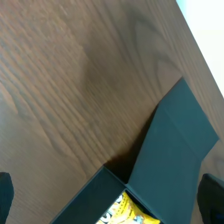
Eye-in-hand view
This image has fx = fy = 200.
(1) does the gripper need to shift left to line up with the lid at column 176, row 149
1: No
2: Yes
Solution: 1
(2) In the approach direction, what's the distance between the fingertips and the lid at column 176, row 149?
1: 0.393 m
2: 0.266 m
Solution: 2
